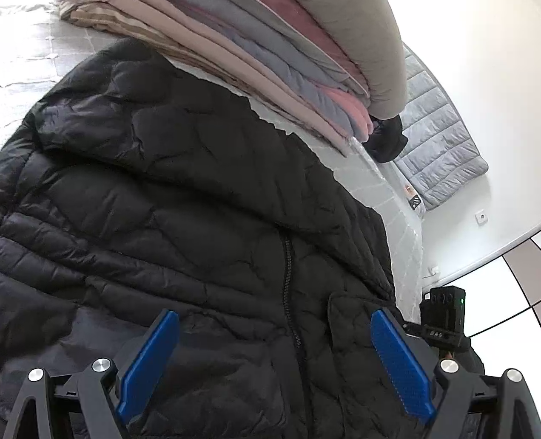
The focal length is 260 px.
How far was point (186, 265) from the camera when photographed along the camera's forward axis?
0.611 feet

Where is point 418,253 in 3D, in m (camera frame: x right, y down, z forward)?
(0.589, 0.125, 0.922)

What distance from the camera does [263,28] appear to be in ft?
1.399

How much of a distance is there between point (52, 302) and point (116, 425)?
0.326ft

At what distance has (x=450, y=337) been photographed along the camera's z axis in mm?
300

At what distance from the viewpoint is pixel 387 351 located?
91mm

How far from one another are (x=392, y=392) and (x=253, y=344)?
0.249 metres

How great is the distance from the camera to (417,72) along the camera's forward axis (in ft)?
4.540

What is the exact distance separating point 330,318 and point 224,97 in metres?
0.345

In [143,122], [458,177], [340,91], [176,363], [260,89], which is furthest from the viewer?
[458,177]

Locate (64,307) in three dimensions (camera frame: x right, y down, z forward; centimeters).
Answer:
(-11.0, 4.4, 10.2)

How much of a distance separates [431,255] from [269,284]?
6.629 ft

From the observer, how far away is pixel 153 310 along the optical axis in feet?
0.494

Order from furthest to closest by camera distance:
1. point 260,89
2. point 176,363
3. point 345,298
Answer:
point 260,89 > point 345,298 > point 176,363

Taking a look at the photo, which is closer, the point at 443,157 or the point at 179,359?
the point at 179,359

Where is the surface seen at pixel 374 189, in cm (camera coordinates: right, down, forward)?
(35.5, -10.5, 85.0)

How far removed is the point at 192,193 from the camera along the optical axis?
0.747 ft

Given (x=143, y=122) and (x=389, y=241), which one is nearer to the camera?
(x=143, y=122)

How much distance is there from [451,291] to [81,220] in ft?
1.592

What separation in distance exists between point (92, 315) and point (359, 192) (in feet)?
2.271

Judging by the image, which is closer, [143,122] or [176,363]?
[176,363]

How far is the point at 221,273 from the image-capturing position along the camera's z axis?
0.206 metres

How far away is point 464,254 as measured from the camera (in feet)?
5.406
